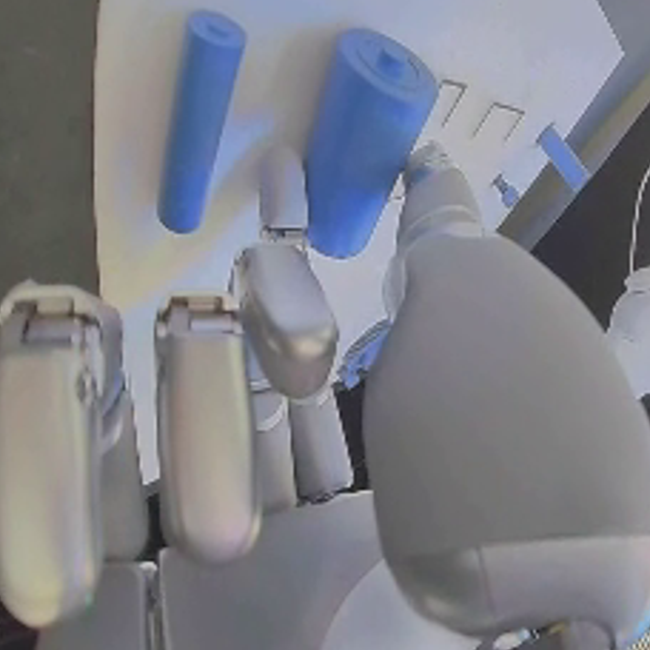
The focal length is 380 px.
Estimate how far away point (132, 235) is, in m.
0.11
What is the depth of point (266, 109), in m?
0.12
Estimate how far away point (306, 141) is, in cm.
13.5
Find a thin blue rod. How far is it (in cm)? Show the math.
Pixel: (200, 115)
Edges: (182, 233), (218, 16)
Size in the image = √((218 − 182)² + (233 − 16)²) = 220 px
Real size ≈ 5.0 cm
Distance from the camera = focal length × real size / size in the image = 380 × 5.0 / 220 = 8.6 cm
